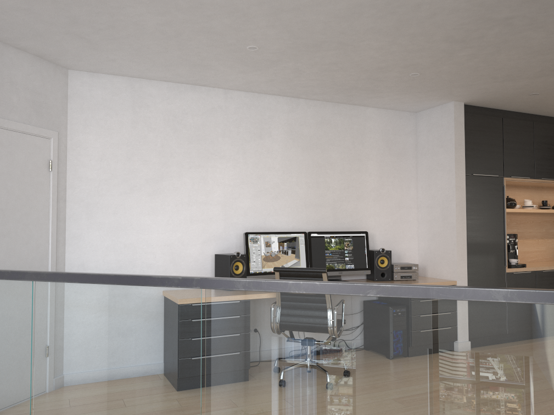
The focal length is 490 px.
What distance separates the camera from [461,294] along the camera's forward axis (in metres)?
1.84

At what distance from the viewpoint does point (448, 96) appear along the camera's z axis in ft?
16.8

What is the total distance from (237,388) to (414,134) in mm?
4419

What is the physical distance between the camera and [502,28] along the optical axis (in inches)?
132

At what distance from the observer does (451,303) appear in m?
1.88

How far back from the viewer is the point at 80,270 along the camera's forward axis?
4188 millimetres

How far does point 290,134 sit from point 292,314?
3.26 m

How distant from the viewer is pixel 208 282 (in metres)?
2.21

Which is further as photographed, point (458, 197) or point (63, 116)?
point (458, 197)

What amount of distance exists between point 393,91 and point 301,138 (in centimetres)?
105

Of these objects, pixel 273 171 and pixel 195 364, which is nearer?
pixel 195 364

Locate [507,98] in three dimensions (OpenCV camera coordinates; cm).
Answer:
(246, -116, 521)

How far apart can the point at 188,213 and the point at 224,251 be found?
523 mm

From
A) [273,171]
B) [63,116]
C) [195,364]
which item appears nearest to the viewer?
[195,364]

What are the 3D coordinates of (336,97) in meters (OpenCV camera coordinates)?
(0.63, -1.16, 5.15)

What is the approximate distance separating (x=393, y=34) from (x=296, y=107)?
71.3 inches

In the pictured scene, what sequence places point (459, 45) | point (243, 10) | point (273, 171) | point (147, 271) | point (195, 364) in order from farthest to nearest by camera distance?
point (273, 171) → point (147, 271) → point (459, 45) → point (243, 10) → point (195, 364)

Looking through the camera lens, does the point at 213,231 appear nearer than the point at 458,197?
Yes

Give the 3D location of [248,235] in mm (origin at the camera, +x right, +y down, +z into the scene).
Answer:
(-275, 270, 4691)

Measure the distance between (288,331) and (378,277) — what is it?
3288mm

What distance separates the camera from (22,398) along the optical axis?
8.45 feet

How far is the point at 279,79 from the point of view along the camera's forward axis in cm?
450

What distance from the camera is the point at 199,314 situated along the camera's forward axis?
224cm
